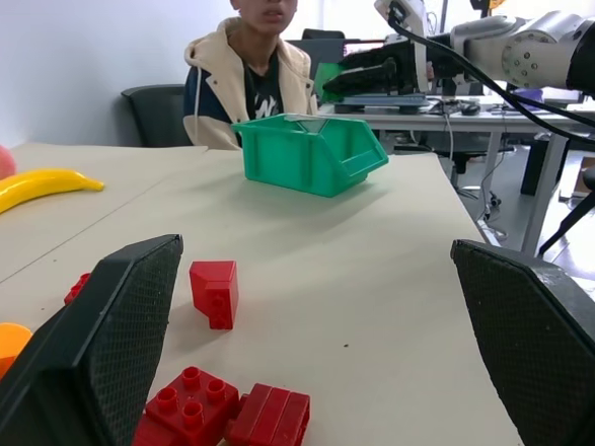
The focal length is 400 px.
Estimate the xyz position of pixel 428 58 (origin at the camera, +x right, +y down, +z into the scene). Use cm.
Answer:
(13.1, -16.6, 40.2)

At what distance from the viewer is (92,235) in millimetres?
406

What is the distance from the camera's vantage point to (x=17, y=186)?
479 mm

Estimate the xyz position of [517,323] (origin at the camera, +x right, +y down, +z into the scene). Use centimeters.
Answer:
(4.1, 1.9, 7.5)

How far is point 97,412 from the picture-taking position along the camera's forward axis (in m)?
0.059

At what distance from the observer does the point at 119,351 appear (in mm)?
65

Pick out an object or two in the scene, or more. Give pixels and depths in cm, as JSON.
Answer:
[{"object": "person", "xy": [254, 67], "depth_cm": 93.9}]

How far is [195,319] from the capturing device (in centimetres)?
27.9

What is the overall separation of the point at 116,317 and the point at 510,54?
41.4 cm

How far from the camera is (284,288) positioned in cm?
31.5

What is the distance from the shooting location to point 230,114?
2.988ft

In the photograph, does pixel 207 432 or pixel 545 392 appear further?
pixel 207 432

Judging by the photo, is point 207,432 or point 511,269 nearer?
point 511,269

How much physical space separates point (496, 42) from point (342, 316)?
295 millimetres

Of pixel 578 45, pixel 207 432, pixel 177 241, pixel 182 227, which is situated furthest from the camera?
pixel 182 227

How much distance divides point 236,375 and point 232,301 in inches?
2.26

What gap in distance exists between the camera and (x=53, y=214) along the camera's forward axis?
1.510 feet

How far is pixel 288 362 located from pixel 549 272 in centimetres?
19.0
